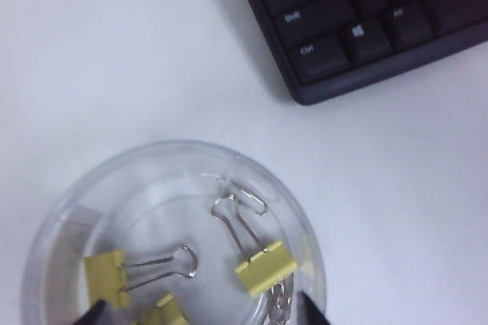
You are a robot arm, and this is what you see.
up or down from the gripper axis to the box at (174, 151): Down.
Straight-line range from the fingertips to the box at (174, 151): 0.121 meters.
